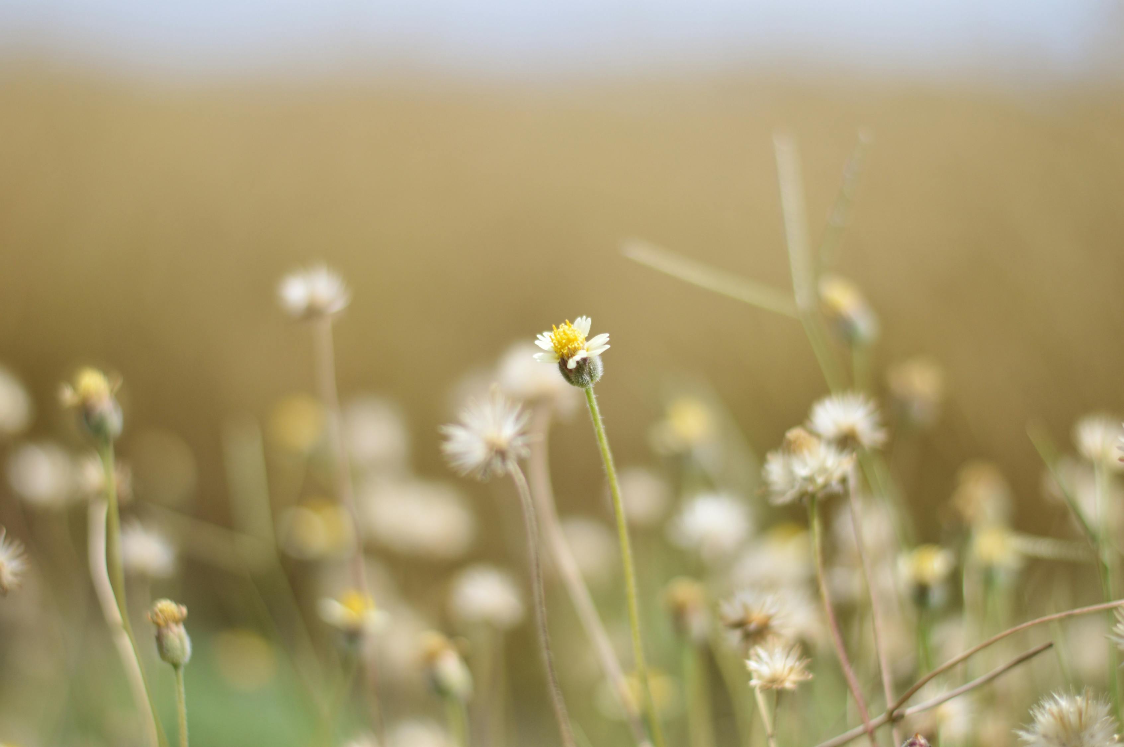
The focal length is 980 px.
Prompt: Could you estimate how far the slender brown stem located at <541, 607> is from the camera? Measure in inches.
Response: 7.1

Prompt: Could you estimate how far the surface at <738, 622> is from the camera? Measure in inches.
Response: 7.8

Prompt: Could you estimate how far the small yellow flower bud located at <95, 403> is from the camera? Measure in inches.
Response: 8.2

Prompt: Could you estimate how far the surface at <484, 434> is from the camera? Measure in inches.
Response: 7.7

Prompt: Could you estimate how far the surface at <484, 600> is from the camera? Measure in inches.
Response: 11.3

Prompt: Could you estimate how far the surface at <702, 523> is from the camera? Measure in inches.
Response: 11.2

